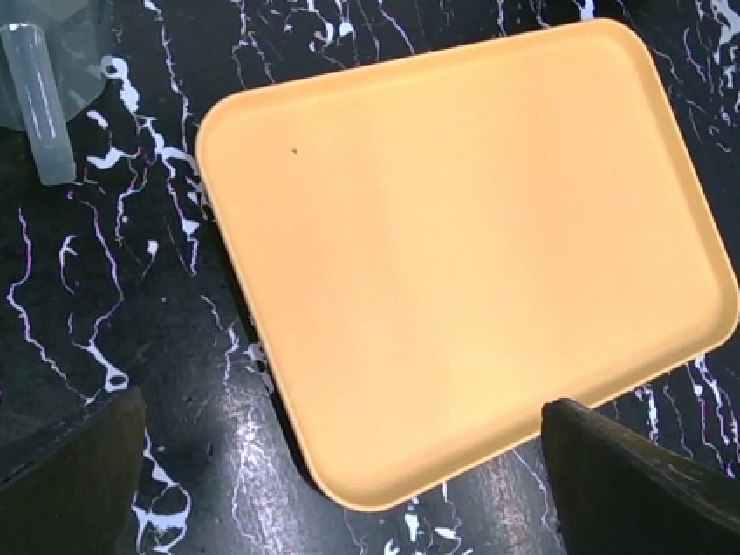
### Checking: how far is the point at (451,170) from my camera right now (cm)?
roughly 39.4 centimeters

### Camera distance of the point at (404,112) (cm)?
roughly 39.0 centimeters

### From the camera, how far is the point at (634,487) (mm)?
roughly 102 millimeters

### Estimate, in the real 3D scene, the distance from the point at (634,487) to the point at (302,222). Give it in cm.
roughly 27.1 centimeters

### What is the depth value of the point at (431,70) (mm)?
roughly 402 millimeters

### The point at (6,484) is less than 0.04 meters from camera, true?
no

